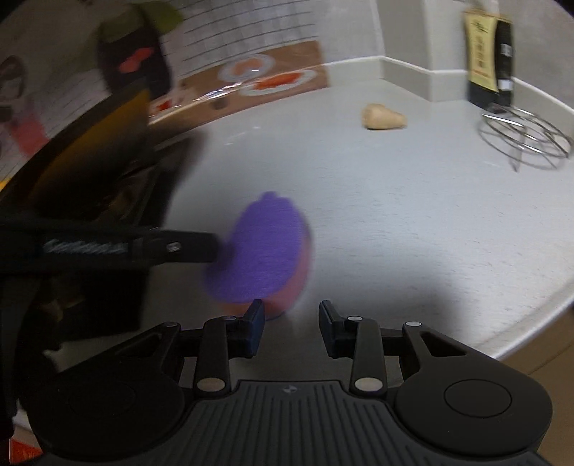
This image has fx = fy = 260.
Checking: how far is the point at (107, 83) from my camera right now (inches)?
16.7 in
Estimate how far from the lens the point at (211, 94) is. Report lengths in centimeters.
51.1 cm
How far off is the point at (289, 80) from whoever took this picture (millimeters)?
510 mm
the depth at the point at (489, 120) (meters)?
0.311 m
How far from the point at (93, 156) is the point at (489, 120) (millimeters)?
553 mm
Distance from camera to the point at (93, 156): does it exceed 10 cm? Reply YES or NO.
YES
